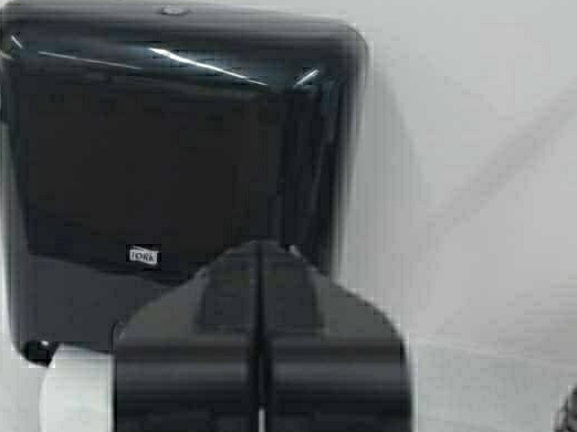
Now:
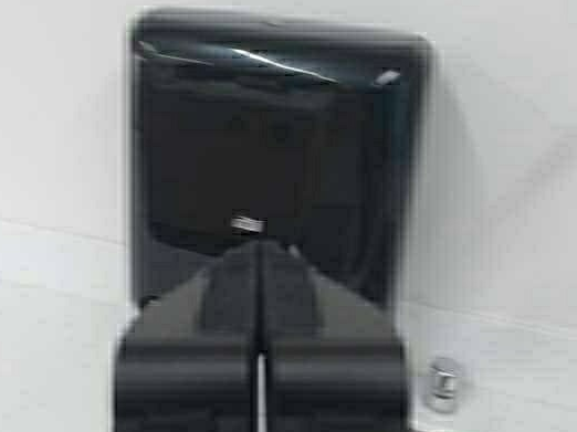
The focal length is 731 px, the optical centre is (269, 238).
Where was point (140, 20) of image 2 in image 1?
[8, 12]
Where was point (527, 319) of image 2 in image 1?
[477, 338]
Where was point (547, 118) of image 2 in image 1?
[495, 116]
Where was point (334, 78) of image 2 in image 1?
[252, 78]
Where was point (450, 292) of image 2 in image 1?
[391, 310]
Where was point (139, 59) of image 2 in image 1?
[7, 58]
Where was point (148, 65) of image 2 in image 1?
[17, 65]
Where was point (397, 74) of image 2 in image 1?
[323, 72]
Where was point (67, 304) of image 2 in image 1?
out of view
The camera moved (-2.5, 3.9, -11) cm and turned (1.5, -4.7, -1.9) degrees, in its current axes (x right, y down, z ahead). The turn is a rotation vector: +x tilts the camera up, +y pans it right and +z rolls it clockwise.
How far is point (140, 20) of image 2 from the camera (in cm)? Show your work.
Same point in image 1: (8, 12)
Lens distortion: small
Corrected for the turn = (8, 12) rotated by (-1.5, 4.7, 1.9) degrees = (83, 31)
Parallax in x = 83 - 140 = -57 px
Pixels from centre = 83 - 269 = -186 px
Depth = (focal length * move right - pixels from centre * move ahead) / parallax = (731 * (-2.5) - (-186) * (-11)) / (-57) = (-1827.5 - 2046) / (-57) = -3873.5 / (-57) = 68.0 cm
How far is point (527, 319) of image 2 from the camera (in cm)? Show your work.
Same point in image 1: (477, 338)
Lens distortion: small
Corrected for the turn = (477, 338) rotated by (-1.5, 4.7, 1.9) degrees = (541, 369)
Parallax in y = 369 - 319 = 50 px
Pixels from centre = 369 - 238 = 131 px
Depth = (focal length * move down - pixels from centre * move ahead) / parallax = (731 * 3.9 - 131 * (-11)) / 50 = (2850.9 - (-1441)) / 50 = 4291.9 / 50 = 85.8 cm
